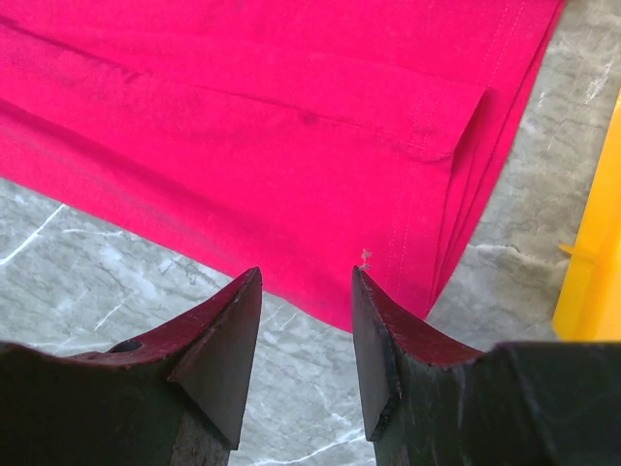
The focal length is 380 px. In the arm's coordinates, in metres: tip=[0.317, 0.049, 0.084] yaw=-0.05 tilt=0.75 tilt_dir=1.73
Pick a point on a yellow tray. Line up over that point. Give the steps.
Yellow tray: at (587, 316)
Spot straight below the gripper: (332, 246)
Gap right in the picture ≈ 0.110 m
Gap up in the picture ≈ -0.016 m
Picture right, in the arm's axes = (cos(yaw), sin(yaw)) = (cos(-0.05), sin(-0.05)) = (0.999, -0.050)
Picture up, in the arm's axes = (-sin(yaw), cos(yaw)) = (0.050, 0.999)
Move = gap right · picture right + gap up · picture up = 0.110 · (0.999, -0.050) + (-0.016) · (0.050, 0.999) = (0.109, -0.021) m
Goal = tip + move = (0.317, 0.049) + (0.109, -0.021) = (0.426, 0.028) m
Length of the move = √(0.109² + (-0.021)²) = 0.111 m
Lined up before the move (within 0.02 m)? 0.111 ≥ 0.02, so no
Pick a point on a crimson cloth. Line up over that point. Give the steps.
Crimson cloth: at (307, 140)
Spot straight below the gripper: (332, 246)
Gap right in the picture ≈ -0.014 m
Gap up in the picture ≈ 0.058 m
Picture right, in the arm's axes = (cos(yaw), sin(yaw)) = (cos(-0.05), sin(-0.05)) = (0.999, -0.050)
Picture up, in the arm's axes = (-sin(yaw), cos(yaw)) = (0.050, 0.999)
Move = gap right · picture right + gap up · picture up = -0.014 · (0.999, -0.050) + 0.058 · (0.050, 0.999) = (-0.011, 0.059) m
Goal = tip + move = (0.317, 0.049) + (-0.011, 0.059) = (0.306, 0.108) m
Length of the move = √((-0.011)² + 0.059²) = 0.060 m
Lined up before the move (within 0.02 m)? 0.060 ≥ 0.02, so no
